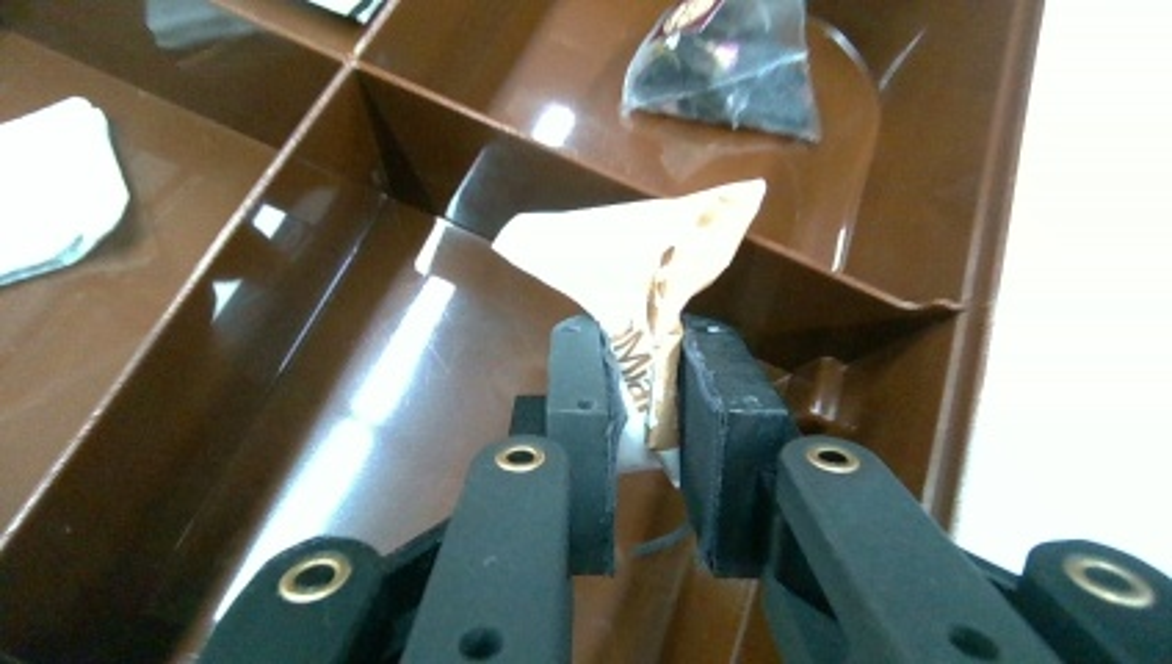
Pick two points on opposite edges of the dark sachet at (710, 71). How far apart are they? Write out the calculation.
Actual size ≈ 5.1 cm
Opposite edges: (626, 71), (808, 71)
Apparent size = 808 − 626 = 182 px
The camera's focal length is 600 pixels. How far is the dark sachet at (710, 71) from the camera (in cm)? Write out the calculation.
Depth = focal length × actual size ÷ apparent size = 600 × 5.1 ÷ 182 = 16.8 cm
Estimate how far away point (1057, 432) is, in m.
0.167
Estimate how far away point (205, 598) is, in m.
0.126
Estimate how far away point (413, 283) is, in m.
0.153
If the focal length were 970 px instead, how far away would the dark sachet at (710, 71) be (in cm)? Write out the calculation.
Depth = focal length × actual size ÷ apparent size = 970 × 5.1 ÷ 182 = 27.2 cm
